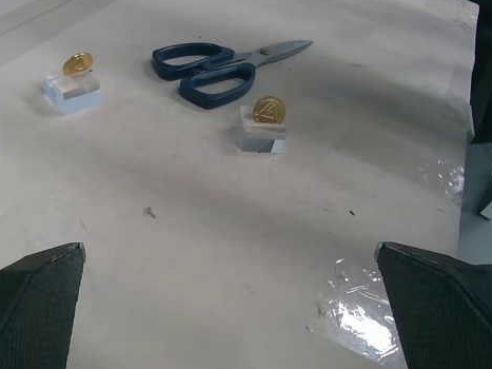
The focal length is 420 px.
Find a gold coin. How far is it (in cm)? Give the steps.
Pixel: (271, 108)
Edge pixels: (253, 109), (284, 109)
Span in the image = 284 − 253 = 31 px
Physical span ≈ 2.3 cm
Depth = focal length × physical span / span in the image = 420 × 2.3 / 31 = 31.2 cm
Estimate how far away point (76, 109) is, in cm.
29.2
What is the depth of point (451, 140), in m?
0.339
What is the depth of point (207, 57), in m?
0.371
